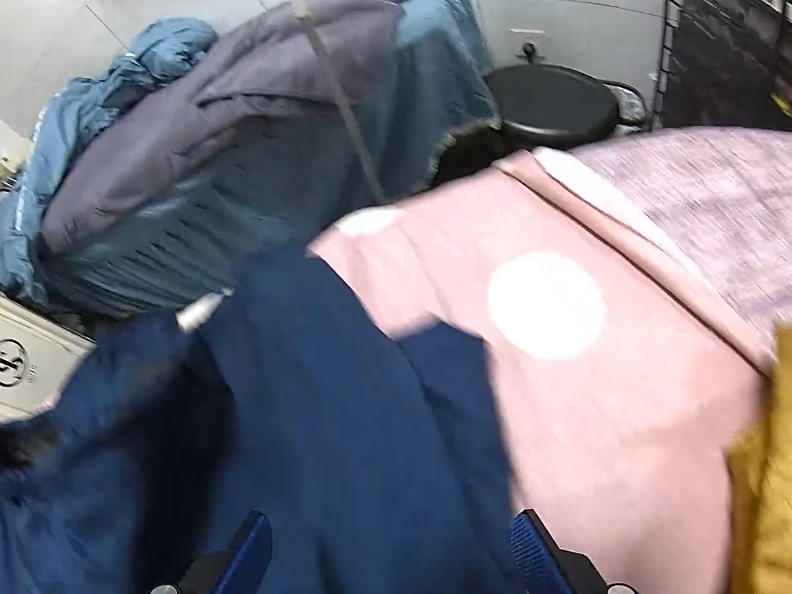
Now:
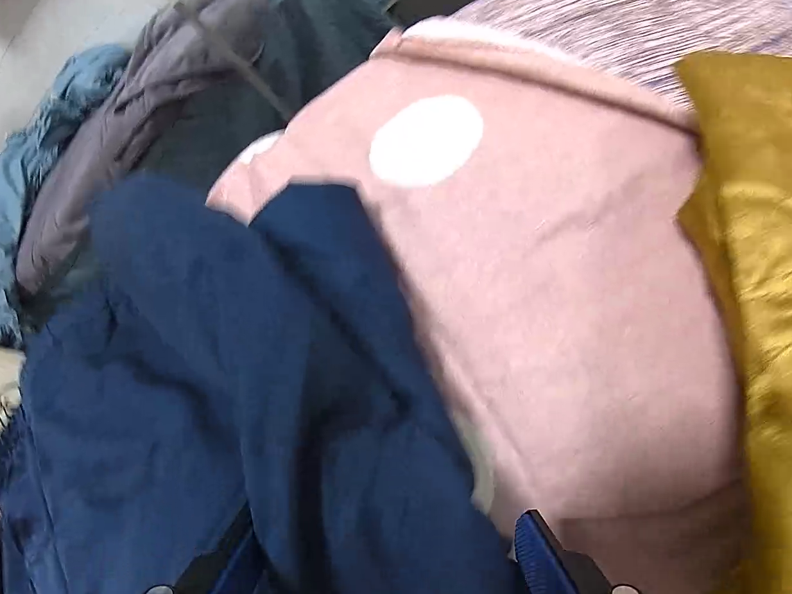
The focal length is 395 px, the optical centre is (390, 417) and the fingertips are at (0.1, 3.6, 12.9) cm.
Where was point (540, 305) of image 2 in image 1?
[607, 498]
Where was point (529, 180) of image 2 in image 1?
[627, 379]
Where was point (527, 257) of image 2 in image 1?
[608, 452]
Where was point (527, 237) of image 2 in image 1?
[613, 434]
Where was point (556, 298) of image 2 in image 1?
[621, 496]
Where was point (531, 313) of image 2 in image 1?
[599, 502]
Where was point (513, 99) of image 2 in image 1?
[632, 291]
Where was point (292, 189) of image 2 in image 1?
[439, 328]
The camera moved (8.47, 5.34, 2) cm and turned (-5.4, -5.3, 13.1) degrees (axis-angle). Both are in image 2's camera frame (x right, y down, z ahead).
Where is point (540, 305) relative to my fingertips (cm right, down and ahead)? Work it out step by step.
Same point in image 1: (607, 498)
Lens distortion: too large to triangulate
Depth by eye ~ 18.0 cm
Right of the camera ~ 7.4 cm
Down from the camera ~ -5.6 cm
From the fingertips = (right, down, depth) - fingertips = (7.4, -5.6, 18.0) - (0.1, 3.6, 12.9) = (7.3, -9.2, 5.1) cm
If I closed now, would that point be between the fingertips? no
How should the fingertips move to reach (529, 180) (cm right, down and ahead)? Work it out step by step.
Same point in image 1: (627, 379)
Lens distortion: too large to triangulate
Depth by eye ~ 18.4 cm
Right of the camera ~ 7.9 cm
Down from the camera ~ -13.4 cm
From the fingertips = (right, down, depth) - fingertips = (7.9, -13.4, 18.4) - (0.1, 3.6, 12.9) = (7.8, -17.0, 5.5) cm
If I closed now, would that point be between the fingertips? no
